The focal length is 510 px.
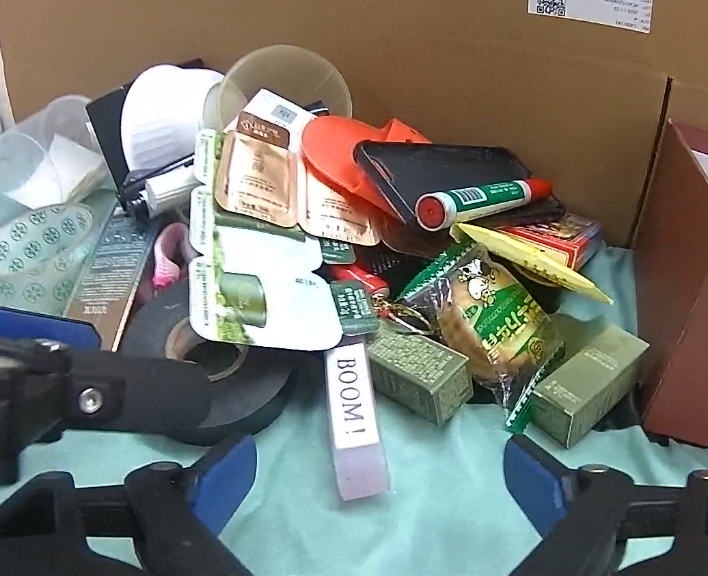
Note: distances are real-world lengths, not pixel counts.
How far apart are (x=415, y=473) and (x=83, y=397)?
0.131 metres

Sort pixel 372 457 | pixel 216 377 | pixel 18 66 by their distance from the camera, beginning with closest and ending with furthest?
pixel 372 457 < pixel 216 377 < pixel 18 66

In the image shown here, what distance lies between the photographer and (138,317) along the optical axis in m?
0.212

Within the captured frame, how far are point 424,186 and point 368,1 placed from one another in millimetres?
157

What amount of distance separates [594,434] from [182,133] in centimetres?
28.9

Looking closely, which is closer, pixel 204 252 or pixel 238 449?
pixel 238 449

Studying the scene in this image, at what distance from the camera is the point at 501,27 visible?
0.944ft

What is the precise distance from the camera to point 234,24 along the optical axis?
1.147ft

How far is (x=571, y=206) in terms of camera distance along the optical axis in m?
0.338

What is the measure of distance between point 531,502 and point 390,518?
0.079m

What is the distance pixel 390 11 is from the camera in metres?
0.307

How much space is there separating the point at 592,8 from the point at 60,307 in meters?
0.355

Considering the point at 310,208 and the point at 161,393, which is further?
the point at 310,208

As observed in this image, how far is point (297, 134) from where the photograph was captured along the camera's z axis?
28.5cm

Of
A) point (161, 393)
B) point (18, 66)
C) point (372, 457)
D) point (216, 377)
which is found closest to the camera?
point (161, 393)

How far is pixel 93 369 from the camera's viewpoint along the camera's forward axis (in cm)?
9.4

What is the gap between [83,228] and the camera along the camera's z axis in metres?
0.287

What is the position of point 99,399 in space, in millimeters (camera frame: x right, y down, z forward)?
(-53, 22, 95)

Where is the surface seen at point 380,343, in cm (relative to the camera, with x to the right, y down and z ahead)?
(1.1, 2.3, 20.8)

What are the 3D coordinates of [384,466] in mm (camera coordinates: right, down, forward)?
(10, 60, 166)

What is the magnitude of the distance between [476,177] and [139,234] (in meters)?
0.190

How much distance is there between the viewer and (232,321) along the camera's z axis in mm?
187
